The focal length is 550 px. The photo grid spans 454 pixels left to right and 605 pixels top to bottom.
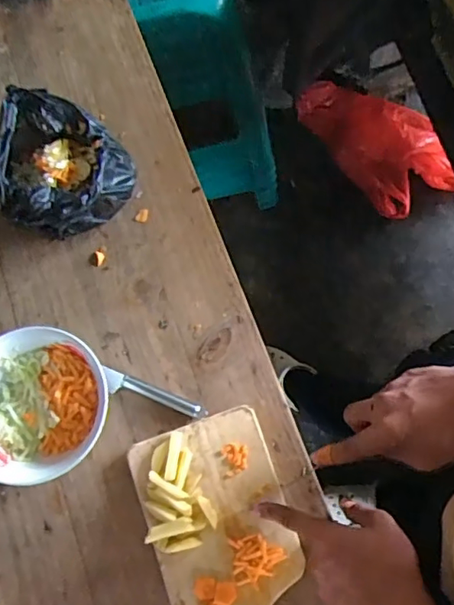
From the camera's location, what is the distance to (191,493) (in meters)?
0.559

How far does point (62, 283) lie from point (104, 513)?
27.5cm

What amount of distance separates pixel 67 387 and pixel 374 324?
97.8 cm

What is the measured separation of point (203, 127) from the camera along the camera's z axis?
4.018 ft

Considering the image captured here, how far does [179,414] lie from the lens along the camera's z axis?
60.2 cm

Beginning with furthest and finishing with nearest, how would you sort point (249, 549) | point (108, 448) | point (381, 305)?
point (381, 305) > point (108, 448) > point (249, 549)

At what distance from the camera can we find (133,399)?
610 mm

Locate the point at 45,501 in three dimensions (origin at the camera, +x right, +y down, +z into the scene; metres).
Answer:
(-0.195, 0.215, 0.589)

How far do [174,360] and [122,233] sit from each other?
0.172 metres

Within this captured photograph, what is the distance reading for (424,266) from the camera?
1424mm

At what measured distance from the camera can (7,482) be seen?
0.541 meters

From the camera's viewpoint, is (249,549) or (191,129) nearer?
(249,549)

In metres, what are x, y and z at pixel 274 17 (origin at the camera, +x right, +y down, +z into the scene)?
(0.112, -0.649, 1.287)

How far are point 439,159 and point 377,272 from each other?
35.4 cm

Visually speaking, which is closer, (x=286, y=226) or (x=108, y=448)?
(x=108, y=448)

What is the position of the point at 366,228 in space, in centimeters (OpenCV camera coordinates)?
(37.8, -19.8, 146.7)

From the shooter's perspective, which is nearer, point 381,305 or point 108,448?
point 108,448

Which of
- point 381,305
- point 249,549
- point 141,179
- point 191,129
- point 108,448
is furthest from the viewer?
point 381,305

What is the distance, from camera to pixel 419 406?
0.449 m

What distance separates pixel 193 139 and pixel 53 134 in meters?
0.619

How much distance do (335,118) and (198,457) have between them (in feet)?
4.038

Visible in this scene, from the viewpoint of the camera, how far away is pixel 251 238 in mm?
1452

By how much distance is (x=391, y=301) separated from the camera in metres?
1.406
